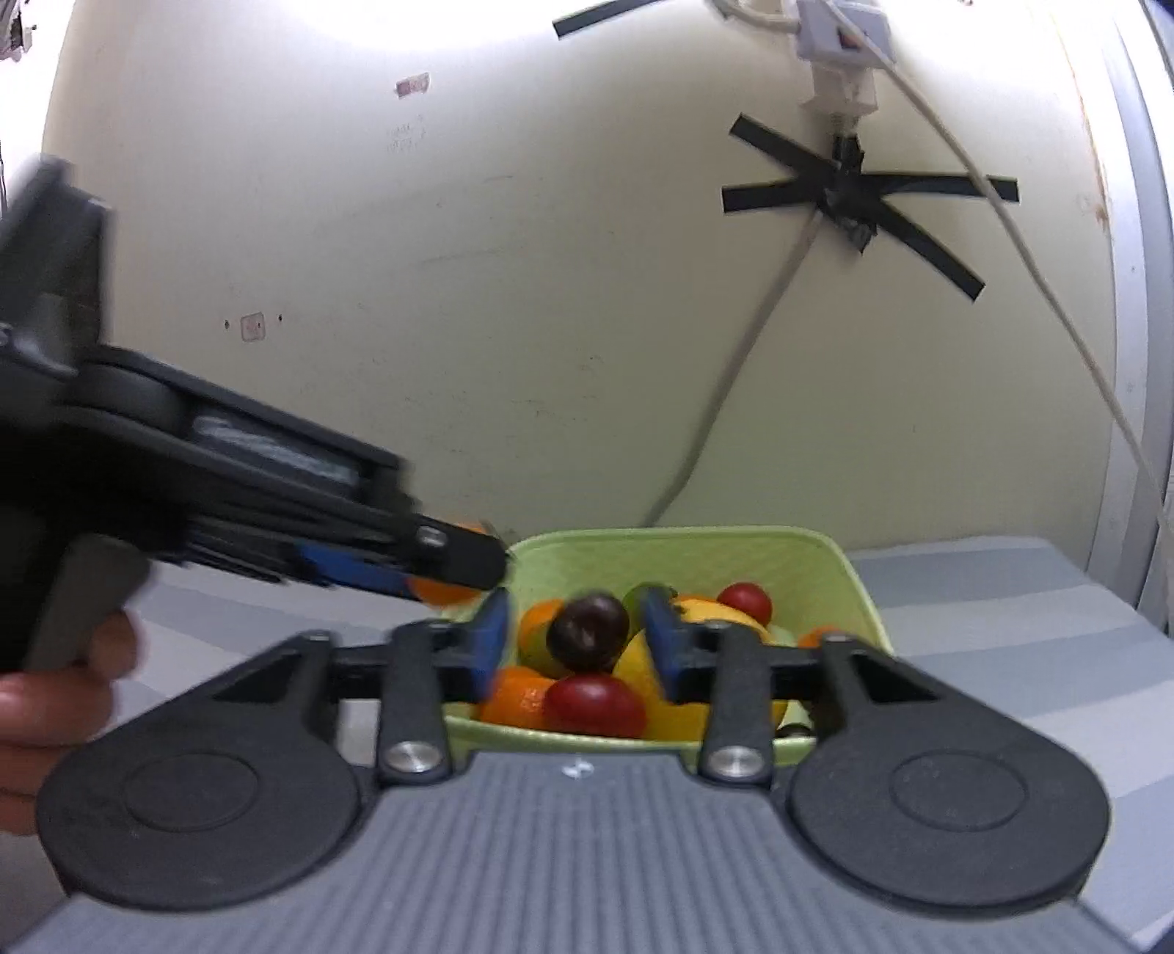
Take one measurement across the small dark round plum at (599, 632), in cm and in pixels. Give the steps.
Physical size ≈ 2.9 cm
Edges: (546, 632), (628, 632)
Size in pixels = 628 − 546 = 82 px
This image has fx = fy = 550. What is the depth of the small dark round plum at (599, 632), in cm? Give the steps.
Distance = focal length × physical size ÷ size in pixels = 550 × 2.9 ÷ 82 = 19.5 cm
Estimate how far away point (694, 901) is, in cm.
3.6
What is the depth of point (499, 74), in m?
0.329
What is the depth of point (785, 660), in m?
0.084
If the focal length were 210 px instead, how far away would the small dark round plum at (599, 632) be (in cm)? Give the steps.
Distance = focal length × physical size ÷ size in pixels = 210 × 2.9 ÷ 82 = 7.4 cm
